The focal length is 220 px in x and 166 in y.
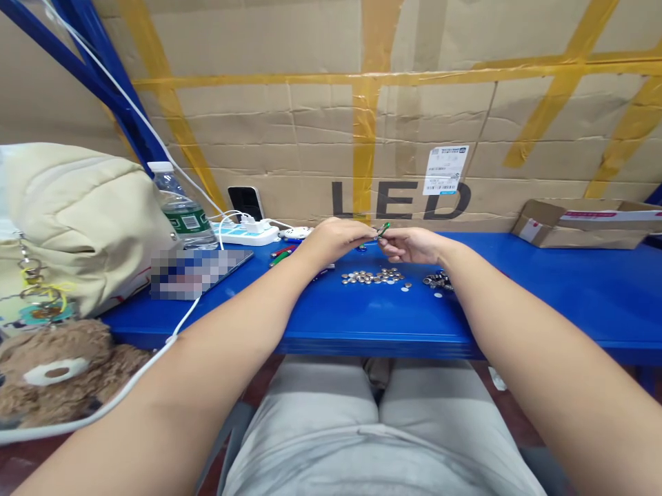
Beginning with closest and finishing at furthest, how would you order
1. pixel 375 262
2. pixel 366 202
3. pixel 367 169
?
pixel 375 262 < pixel 367 169 < pixel 366 202

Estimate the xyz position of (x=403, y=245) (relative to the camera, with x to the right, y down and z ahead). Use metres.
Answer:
(0.120, -0.005, 0.349)

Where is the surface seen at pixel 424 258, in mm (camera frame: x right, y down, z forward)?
(144, 21, 324)

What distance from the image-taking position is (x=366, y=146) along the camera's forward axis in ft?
1.47

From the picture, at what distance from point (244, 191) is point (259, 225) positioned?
182mm

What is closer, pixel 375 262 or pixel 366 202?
pixel 375 262

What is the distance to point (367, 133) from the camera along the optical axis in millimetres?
434

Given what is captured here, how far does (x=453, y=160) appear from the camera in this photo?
0.45 m

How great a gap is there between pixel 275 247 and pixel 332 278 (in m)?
0.22

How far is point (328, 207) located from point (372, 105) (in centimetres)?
27.8

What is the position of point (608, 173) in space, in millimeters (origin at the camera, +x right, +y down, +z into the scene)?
(601, -214, 430)

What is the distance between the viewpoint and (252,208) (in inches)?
24.17

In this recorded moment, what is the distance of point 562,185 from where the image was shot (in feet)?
1.50

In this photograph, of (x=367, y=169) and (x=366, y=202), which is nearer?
(x=367, y=169)

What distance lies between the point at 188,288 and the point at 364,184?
0.44m

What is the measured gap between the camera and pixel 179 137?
47.6 centimetres

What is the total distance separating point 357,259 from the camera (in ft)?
1.40

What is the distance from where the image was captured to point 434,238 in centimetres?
29.7

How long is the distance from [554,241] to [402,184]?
0.36 meters

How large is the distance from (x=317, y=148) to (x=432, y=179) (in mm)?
267

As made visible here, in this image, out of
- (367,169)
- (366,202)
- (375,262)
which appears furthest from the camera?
(366,202)

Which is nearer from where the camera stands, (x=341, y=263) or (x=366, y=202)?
(x=341, y=263)

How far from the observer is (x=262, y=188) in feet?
1.78
